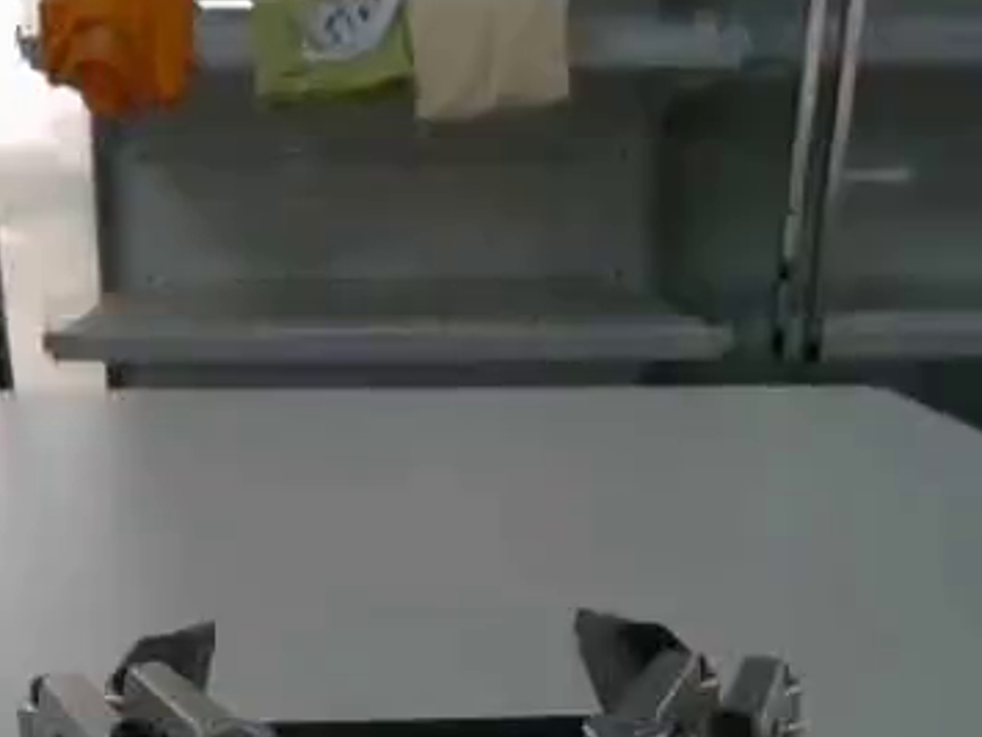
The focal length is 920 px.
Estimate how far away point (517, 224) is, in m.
1.512
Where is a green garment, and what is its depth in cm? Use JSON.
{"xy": [329, 34], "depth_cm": 108.9}
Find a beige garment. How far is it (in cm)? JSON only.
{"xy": [489, 42], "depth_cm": 109.0}
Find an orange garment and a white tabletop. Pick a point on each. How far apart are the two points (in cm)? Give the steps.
Orange garment: at (122, 37), depth ≈ 108.0 cm
White tabletop: at (371, 520), depth ≈ 42.7 cm
Difference across the image ≈ 60.2 cm
Depth difference = 108.0 − 42.7 = 65.3 cm
Straight-line distance = √(difference across the image² + depth difference²) = √(60.2² + 65.3²) = 88.8 cm
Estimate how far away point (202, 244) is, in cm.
153.1
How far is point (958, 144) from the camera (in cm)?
146.9
